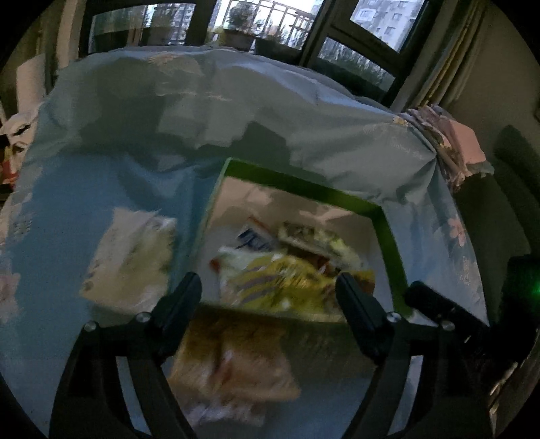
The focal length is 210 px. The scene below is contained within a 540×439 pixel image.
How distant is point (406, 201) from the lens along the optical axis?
49.2 cm

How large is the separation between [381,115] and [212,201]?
1.552ft

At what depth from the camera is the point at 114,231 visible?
167 mm

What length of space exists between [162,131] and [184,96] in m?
0.081

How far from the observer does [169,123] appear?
33.1 cm

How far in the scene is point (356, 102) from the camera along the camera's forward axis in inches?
16.81

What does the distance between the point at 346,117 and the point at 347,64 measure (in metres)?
0.901

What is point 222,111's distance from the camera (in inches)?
13.92

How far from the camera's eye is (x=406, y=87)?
0.914 m

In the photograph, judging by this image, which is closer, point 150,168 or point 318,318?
point 318,318

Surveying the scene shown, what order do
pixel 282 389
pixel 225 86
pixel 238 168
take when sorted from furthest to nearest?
pixel 225 86
pixel 238 168
pixel 282 389

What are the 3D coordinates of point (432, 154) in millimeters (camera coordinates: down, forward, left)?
(-227, 521, -552)

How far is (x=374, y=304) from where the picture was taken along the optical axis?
0.081m

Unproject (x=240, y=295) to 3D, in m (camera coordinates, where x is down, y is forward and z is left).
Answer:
(0.075, 0.195, 0.030)

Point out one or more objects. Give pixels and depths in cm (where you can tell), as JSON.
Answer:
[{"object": "green-and-white packet", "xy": [311, 236], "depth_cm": 28.1}, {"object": "rumpled blue duvet", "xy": [203, 111], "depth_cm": 34.0}, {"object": "floral pillow", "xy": [452, 142]}, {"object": "green-rimmed box", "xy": [304, 186], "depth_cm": 30.4}, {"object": "yellow packet", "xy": [287, 280], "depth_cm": 20.0}, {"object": "white packet", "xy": [132, 257], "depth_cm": 16.1}]

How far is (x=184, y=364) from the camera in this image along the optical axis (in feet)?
0.426

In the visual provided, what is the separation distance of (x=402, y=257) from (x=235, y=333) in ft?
1.182

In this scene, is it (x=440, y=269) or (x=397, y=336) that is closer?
(x=397, y=336)
